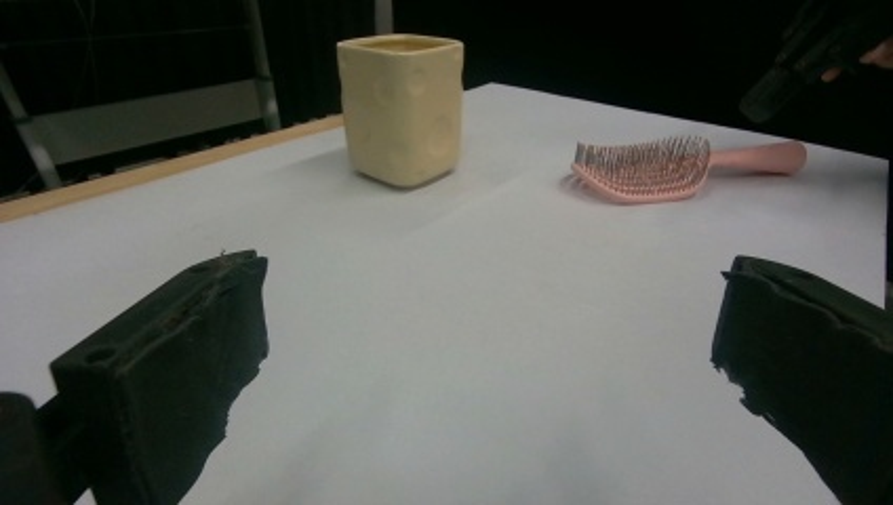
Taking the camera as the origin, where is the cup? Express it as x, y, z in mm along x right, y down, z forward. [-33, -112, 344]
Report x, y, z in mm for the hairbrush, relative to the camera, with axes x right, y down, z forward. [172, -75, 398]
